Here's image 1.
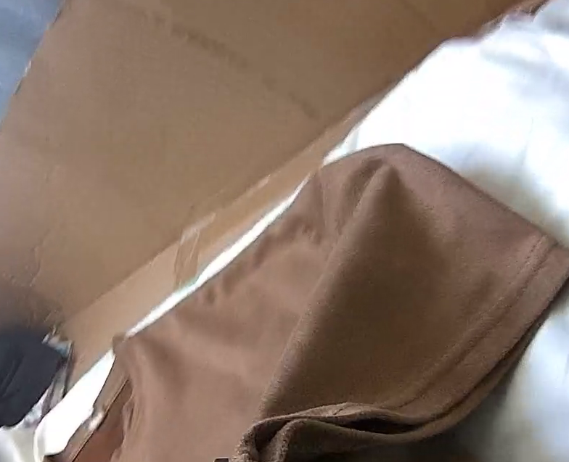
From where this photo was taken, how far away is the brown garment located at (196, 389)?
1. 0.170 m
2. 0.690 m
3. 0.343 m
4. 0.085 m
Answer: 3
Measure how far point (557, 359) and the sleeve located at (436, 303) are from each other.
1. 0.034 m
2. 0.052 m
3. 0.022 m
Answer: 2
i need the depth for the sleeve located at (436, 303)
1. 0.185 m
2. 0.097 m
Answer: 1
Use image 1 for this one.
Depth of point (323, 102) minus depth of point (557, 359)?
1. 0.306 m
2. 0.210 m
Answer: 2
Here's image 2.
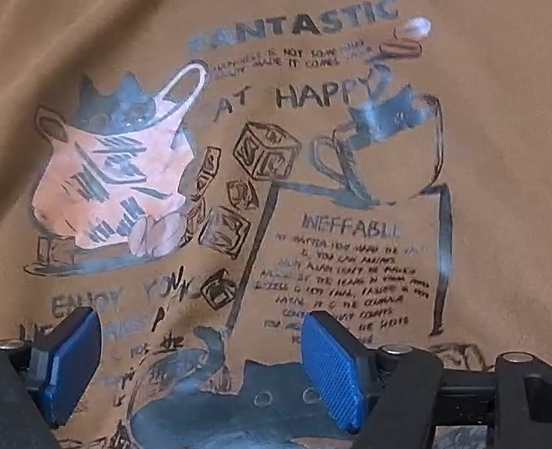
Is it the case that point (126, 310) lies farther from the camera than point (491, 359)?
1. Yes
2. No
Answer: 1
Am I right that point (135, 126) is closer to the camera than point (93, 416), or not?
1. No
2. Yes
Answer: 1
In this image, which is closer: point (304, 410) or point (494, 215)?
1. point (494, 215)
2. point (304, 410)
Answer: 2
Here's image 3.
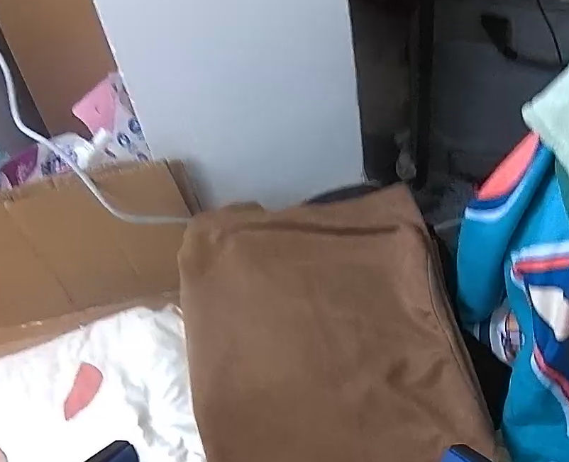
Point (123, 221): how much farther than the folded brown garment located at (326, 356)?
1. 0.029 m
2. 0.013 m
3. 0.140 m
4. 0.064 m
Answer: 3
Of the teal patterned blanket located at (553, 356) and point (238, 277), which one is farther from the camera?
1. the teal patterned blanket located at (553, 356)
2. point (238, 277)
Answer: 2
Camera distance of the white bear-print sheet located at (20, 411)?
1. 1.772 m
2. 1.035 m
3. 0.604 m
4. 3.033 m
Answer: 3
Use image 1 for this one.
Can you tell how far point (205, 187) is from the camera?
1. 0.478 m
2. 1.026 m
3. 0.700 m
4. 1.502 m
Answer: 1
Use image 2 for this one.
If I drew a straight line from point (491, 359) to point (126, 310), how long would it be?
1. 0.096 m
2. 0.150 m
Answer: 2
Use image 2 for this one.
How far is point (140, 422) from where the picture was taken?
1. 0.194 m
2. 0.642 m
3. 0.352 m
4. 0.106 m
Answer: 1
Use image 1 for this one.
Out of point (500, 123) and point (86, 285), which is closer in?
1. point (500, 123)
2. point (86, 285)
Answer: 1
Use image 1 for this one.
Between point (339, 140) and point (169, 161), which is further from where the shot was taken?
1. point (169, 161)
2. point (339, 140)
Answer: 1
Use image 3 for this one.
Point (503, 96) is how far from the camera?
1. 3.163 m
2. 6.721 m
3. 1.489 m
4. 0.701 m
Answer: 4
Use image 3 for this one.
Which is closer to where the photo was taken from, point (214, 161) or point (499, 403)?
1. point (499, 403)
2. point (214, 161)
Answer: 1
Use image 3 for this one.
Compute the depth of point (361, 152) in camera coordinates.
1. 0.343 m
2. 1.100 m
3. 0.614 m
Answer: 3
